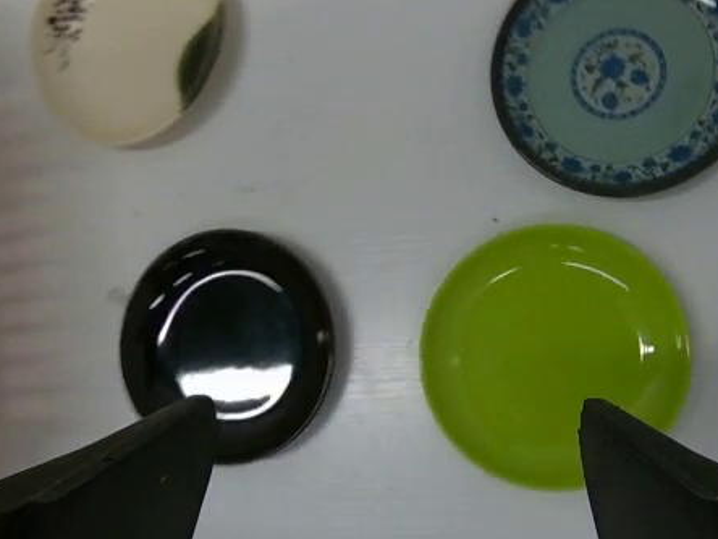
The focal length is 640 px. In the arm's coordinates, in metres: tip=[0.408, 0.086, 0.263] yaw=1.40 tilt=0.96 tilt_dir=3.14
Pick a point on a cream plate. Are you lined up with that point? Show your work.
Cream plate: pixel (126, 26)
Going straight down, the gripper lands at: (505, 392)
Gap right in the image ≈ -0.263 m
Gap up in the image ≈ 0.255 m
Image right, in the arm's axes = (cos(yaw), sin(yaw)) = (cos(1.40), sin(1.40)) = (0.170, 0.985)
Image up, in the arm's axes = (-sin(yaw), cos(yaw)) = (-0.985, 0.170)
Move = gap right · image right + gap up · image up = -0.263 · (0.170, 0.985) + 0.255 · (-0.985, 0.170) = (-0.296, -0.216) m
New position = tip + move = (0.408, 0.086) + (-0.296, -0.216) = (0.112, -0.130) m
Distance to move = √((-0.296)² + (-0.216)²) = 0.366 m
Lined up (within 0.02 m)? 0.366 ≥ 0.02, so no
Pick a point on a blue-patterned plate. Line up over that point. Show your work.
Blue-patterned plate: pixel (629, 60)
Going straight down, the gripper lands at: (505, 392)
Gap right in the image ≈ 0.075 m
Gap up in the image ≈ 0.194 m
Image right, in the arm's axes = (cos(yaw), sin(yaw)) = (cos(1.40), sin(1.40)) = (0.170, 0.985)
Image up, in the arm's axes = (-sin(yaw), cos(yaw)) = (-0.985, 0.170)
Move = gap right · image right + gap up · image up = 0.075 · (0.170, 0.985) + 0.194 · (-0.985, 0.170) = (-0.178, 0.107) m
New position = tip + move = (0.408, 0.086) + (-0.178, 0.107) = (0.230, 0.193) m
Distance to move = √((-0.178)² + 0.107²) = 0.208 m
Lined up to begin with (within 0.02 m)? 0.208 ≥ 0.02, so no
